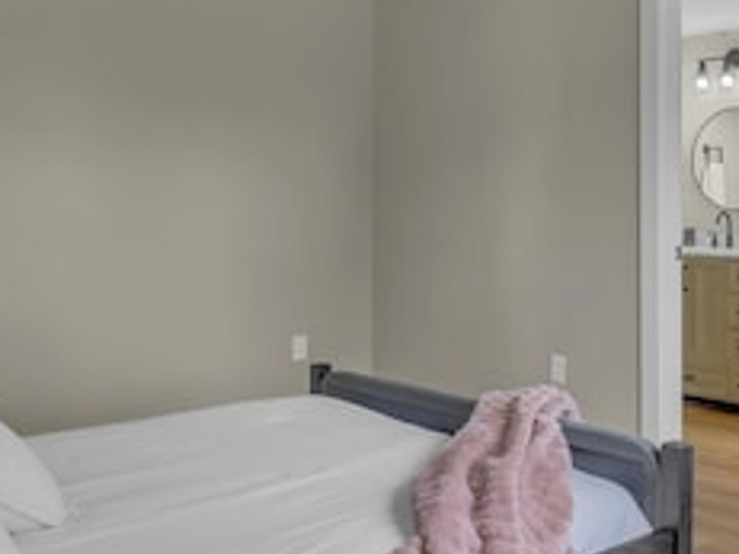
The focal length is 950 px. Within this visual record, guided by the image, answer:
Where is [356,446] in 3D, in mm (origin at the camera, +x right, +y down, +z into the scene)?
(-15, 389, 2243)

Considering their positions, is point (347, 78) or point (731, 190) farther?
point (731, 190)

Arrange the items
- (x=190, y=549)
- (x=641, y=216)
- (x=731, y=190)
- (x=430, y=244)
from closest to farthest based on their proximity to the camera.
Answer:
(x=190, y=549)
(x=641, y=216)
(x=430, y=244)
(x=731, y=190)

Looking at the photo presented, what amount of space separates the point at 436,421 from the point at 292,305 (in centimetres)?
246

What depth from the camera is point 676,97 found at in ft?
12.0

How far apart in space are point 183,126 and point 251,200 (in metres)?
0.46

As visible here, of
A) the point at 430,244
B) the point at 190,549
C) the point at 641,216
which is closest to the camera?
the point at 190,549

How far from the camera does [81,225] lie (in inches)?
168

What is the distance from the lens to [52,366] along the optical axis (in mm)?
4197

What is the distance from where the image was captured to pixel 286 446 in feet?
7.47

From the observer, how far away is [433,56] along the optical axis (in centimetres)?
468

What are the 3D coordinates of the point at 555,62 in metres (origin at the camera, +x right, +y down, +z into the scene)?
(0.83, -0.94, 4.08)

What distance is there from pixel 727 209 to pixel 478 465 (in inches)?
205

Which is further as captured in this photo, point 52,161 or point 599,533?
point 52,161

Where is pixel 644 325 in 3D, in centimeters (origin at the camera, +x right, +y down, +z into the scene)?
(112, 19, 372)

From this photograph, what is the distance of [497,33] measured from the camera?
14.2 feet

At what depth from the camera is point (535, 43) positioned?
4168mm

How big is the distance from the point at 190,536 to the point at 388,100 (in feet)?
11.6

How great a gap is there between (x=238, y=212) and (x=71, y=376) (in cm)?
103

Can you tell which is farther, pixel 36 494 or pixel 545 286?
pixel 545 286

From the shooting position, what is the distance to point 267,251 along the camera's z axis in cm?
476

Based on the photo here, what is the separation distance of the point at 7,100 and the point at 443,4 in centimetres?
196

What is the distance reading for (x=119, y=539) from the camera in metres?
1.73
